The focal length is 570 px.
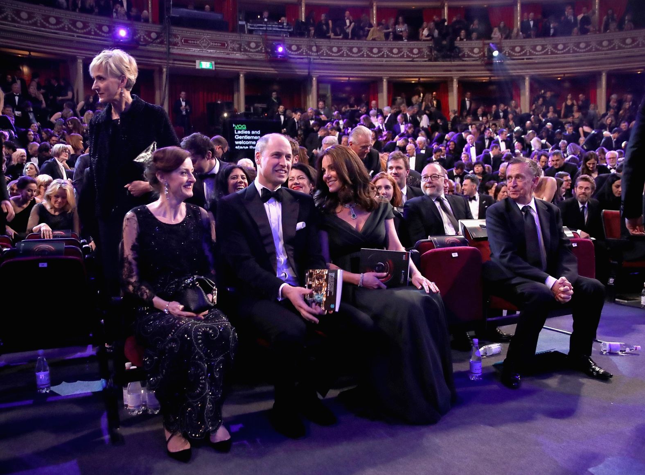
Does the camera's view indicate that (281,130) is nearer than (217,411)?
No

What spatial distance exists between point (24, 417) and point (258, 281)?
4.67ft

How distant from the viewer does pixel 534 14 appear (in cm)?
1900

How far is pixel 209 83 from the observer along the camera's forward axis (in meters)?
18.0

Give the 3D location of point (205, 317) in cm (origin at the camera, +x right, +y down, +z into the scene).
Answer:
(-55, 38, 266)

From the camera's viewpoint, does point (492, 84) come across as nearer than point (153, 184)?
No

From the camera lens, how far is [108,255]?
3.05 meters

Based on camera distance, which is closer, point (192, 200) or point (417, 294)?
point (417, 294)

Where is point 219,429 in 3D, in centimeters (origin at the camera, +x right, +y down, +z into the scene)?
(-46, 86, 255)

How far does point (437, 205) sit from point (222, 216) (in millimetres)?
1967

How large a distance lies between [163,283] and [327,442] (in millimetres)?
1066

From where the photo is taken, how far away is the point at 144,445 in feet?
8.45

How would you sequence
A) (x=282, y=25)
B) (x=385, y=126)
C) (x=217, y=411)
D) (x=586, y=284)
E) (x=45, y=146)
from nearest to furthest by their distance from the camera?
(x=217, y=411), (x=586, y=284), (x=45, y=146), (x=385, y=126), (x=282, y=25)

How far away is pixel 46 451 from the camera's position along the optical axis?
8.32 feet

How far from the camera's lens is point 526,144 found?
40.9 feet

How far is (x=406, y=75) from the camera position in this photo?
18391 mm

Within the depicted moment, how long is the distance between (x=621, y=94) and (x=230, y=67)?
40.1ft

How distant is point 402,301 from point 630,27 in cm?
1790

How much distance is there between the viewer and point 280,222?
2988 millimetres

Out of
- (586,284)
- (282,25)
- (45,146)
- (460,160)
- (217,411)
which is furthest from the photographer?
(282,25)

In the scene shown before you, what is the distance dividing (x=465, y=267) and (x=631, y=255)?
3005 millimetres

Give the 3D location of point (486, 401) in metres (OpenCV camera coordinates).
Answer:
(0.88, 0.88, 3.05)

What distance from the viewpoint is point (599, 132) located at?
12562 millimetres
